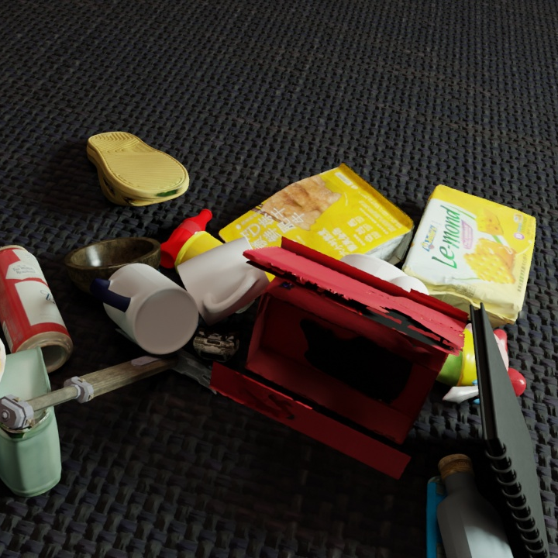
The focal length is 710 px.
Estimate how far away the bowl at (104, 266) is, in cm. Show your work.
Opposite edges: (68, 275), (159, 243)
Real size ≈ 12.2 cm
Apparent size = √((159 - 68)² + (275 - 243)²) = 96 px
Depth = focal length × real size / apparent size = 710 × 12.2 / 96 = 90.2 cm
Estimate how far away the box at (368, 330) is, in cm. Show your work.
Opposite edges: (243, 253), (458, 353)
Real size ≈ 24.3 cm
Apparent size = √((458 - 243)² + (353 - 253)²) = 237 px
Depth = focal length × real size / apparent size = 710 × 24.3 / 237 = 72.8 cm
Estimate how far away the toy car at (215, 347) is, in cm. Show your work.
Opposite edges: (191, 341), (239, 348)
Real size ≈ 5.6 cm
Apparent size = √((239 - 191)² + (348 - 341)²) = 49 px
Depth = focal length × real size / apparent size = 710 × 5.6 / 49 = 81.1 cm
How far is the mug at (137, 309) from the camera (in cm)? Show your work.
Opposite edges: (116, 270), (184, 345)
Real size ≈ 11.4 cm
Apparent size = √((184 - 116)² + (345 - 270)²) = 101 px
Depth = focal length × real size / apparent size = 710 × 11.4 / 101 = 80.1 cm
